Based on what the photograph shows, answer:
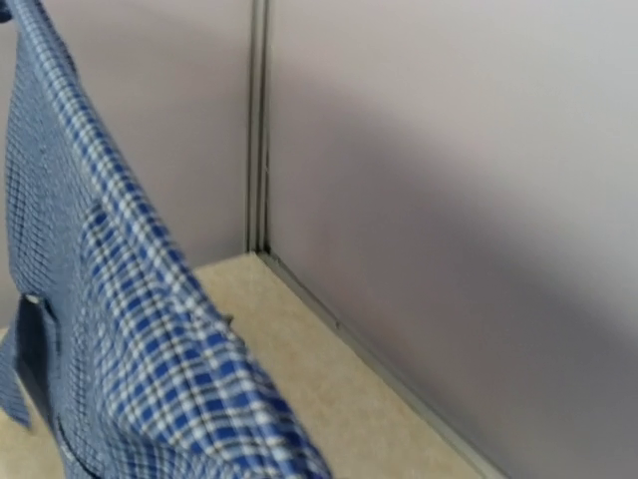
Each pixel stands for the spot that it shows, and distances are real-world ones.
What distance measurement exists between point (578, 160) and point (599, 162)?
0.022 m

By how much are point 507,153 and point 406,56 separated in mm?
189

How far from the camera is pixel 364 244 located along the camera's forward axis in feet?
2.603

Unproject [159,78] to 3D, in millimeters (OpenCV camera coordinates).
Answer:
(-245, -254, 764)

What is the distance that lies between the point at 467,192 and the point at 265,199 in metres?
0.498

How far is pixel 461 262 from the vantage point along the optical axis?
0.629 m

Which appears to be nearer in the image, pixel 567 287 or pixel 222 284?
pixel 567 287

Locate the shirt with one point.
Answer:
(140, 339)

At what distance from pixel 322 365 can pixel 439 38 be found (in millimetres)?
488

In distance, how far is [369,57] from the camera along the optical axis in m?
0.672

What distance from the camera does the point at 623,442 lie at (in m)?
0.476

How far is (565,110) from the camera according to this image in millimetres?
455

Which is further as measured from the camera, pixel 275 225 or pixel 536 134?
pixel 275 225

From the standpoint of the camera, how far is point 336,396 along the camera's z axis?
0.711m

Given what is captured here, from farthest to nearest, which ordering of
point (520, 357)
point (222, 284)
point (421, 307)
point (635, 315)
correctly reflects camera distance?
point (222, 284) → point (421, 307) → point (520, 357) → point (635, 315)

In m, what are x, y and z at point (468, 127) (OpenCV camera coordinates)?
(0.177, -0.129, 0.564)

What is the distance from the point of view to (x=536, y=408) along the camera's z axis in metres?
0.573

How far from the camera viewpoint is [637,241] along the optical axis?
42.5 centimetres
